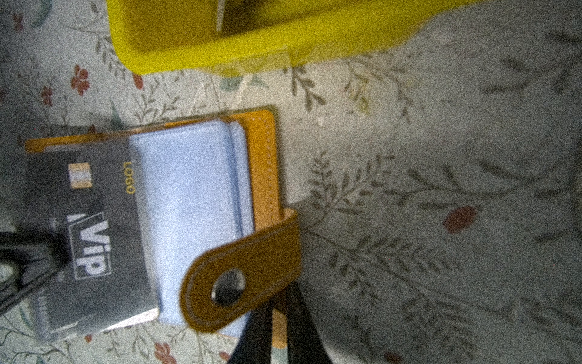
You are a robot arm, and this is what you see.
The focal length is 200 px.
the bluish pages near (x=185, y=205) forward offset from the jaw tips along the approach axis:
2.0 centimeters
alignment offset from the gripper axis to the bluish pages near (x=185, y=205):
Left by 4.4 centimeters / up by 3.3 centimeters
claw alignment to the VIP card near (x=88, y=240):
Left by 9.4 centimeters / up by 1.7 centimeters
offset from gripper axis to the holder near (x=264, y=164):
Left by 0.6 centimeters / up by 5.3 centimeters
